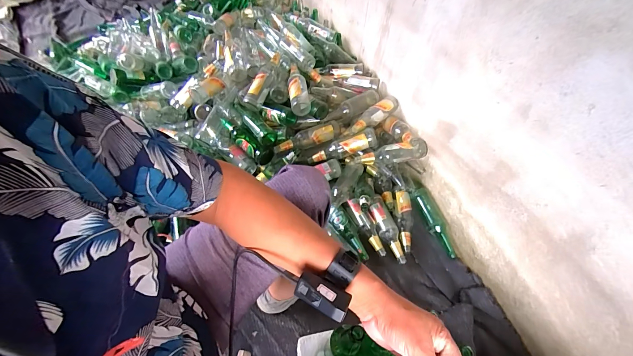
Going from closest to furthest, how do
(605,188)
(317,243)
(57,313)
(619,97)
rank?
(57,313) → (317,243) → (619,97) → (605,188)

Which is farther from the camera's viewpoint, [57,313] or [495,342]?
[495,342]

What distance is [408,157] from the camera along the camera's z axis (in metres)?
1.02

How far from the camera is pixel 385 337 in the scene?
0.35 metres

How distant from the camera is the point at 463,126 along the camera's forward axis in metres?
0.83

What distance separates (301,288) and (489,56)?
2.356ft

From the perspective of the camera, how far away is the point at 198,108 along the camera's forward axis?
41.40 inches

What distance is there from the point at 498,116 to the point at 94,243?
831 millimetres

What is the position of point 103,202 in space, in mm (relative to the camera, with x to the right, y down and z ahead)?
(-183, 21, 240)

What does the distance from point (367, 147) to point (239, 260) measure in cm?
69.0

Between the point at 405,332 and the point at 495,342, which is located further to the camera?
the point at 495,342

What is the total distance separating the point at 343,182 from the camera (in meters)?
1.03

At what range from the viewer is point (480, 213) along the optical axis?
0.84 meters

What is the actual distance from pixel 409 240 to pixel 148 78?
125.4 cm

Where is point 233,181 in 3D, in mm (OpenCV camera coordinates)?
(-115, 5, 387)

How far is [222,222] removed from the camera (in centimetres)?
38.7

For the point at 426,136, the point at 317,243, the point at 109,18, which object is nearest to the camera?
the point at 317,243

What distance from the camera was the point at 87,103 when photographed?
0.780ft

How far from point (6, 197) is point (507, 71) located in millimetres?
854

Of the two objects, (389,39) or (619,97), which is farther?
(389,39)

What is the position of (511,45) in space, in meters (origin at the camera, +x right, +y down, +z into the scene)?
(0.443, -0.301, 0.633)

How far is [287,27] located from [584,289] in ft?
4.09

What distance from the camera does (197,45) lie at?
135.8 centimetres
